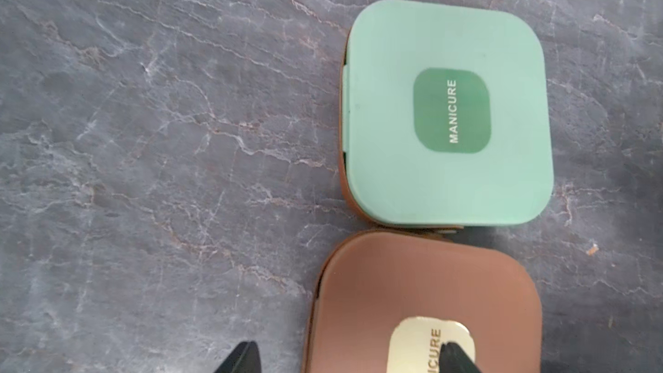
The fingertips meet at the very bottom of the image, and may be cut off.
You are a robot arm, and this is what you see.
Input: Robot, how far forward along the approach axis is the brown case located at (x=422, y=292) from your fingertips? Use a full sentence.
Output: In the gripper's forward direction, the gap from the tips to the brown case located at (x=422, y=292) measures 4.0 centimetres.
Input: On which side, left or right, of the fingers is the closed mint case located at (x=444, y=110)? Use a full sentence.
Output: Compared with the jaws, the closed mint case located at (x=444, y=110) is off to the right.
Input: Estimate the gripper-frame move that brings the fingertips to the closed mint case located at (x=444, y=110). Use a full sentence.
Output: In the tool frame, the offset from the fingertips to the closed mint case located at (x=444, y=110) is 4.8 centimetres to the right, 5.1 centimetres up and 8.8 centimetres forward.
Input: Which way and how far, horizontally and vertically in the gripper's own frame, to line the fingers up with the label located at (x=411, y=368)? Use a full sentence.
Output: The sideways and vertical offset from the gripper's axis to the label located at (x=411, y=368) is 2.8 centimetres to the right and 3.6 centimetres down.
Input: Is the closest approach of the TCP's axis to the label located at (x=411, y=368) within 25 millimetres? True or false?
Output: false
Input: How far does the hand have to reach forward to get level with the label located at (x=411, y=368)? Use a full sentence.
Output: Along the gripper's pointing direction, the label located at (x=411, y=368) lies ahead of the fingertips by 2.3 centimetres.
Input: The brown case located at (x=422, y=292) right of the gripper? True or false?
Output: true
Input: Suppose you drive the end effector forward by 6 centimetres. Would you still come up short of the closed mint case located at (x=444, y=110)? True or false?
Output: true
